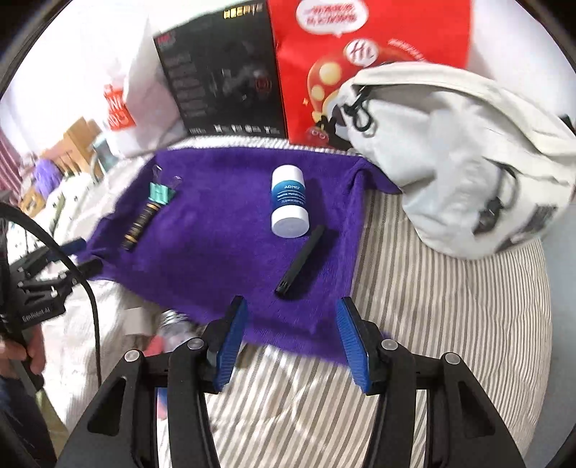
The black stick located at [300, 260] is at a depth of 19.3 cm.
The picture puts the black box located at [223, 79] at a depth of 25.1 cm.
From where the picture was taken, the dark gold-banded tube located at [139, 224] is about 25.2 cm away.
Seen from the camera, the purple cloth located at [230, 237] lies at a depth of 23.6 cm.
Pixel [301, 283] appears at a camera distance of 20.2 cm.
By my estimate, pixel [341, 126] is 25.3 cm from the camera.
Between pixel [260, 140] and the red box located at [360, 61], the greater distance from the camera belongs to pixel [260, 140].
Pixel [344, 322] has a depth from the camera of 10.0 cm.
